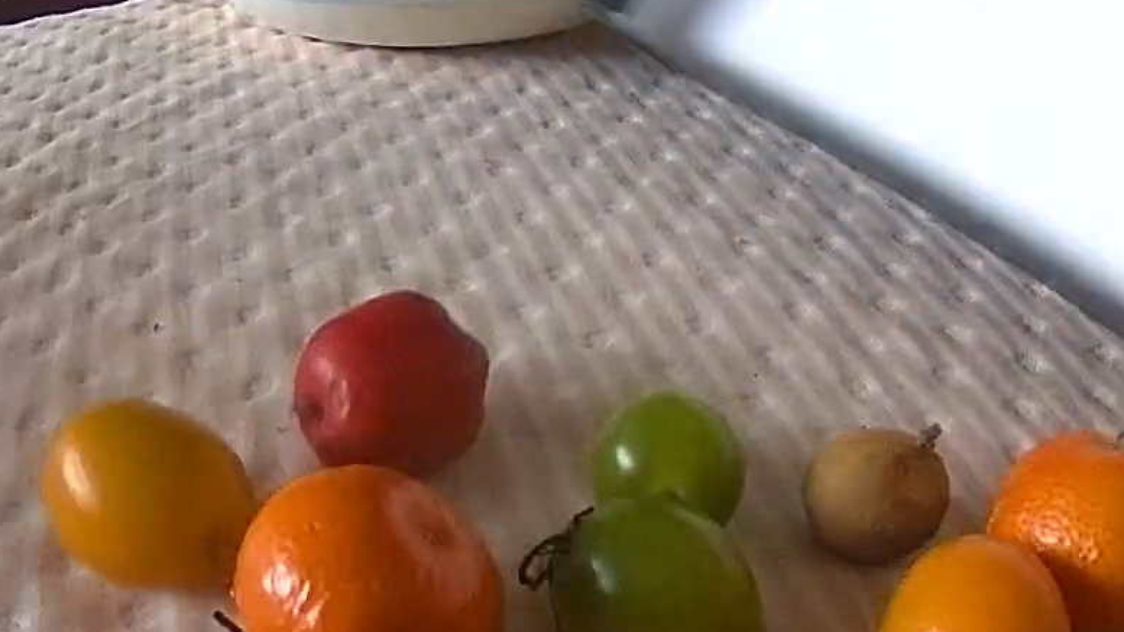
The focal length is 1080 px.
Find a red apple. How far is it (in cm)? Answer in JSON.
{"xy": [391, 378], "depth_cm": 18.6}
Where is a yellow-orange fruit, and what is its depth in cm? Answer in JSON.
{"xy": [141, 492], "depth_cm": 16.2}
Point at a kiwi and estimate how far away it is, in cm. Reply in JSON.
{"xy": [877, 492], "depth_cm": 17.4}
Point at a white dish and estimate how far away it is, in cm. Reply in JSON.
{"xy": [407, 10], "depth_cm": 36.3}
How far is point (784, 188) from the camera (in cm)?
29.7
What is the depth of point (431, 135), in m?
0.327
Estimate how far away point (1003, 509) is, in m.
0.169
